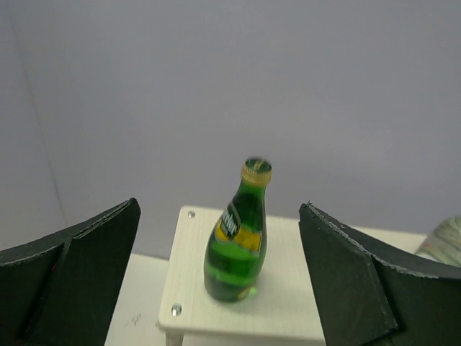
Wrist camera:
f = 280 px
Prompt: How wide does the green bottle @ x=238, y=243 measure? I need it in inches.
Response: ~2.1 inches

